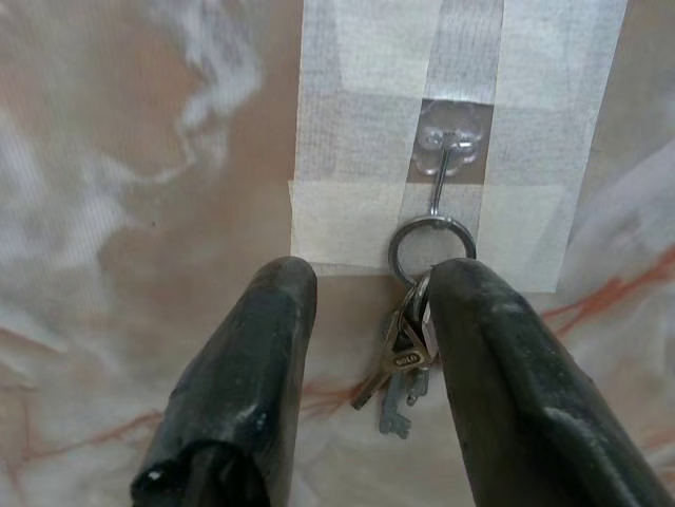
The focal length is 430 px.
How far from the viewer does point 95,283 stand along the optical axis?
0.451ft

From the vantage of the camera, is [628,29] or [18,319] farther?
[18,319]

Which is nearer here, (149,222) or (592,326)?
(149,222)

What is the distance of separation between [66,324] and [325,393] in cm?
9.7

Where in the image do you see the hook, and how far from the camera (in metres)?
[441,177], 0.130 metres

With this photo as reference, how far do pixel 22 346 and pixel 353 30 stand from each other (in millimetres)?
149

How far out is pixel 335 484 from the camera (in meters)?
0.20

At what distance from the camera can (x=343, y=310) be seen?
0.496 feet

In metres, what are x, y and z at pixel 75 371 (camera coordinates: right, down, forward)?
(-0.095, 0.045, 0.156)

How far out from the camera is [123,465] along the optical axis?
0.601 ft

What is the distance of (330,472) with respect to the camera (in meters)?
0.20

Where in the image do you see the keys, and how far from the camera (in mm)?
(406, 359), 153 mm

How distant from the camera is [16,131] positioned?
0.11m

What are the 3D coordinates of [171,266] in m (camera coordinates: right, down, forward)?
(-0.053, 0.006, 0.137)

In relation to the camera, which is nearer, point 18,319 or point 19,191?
point 19,191

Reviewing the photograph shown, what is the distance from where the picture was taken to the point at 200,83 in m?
0.11

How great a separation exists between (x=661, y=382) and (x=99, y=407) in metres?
0.24

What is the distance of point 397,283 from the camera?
0.15 m

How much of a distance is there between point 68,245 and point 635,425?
10.07 inches
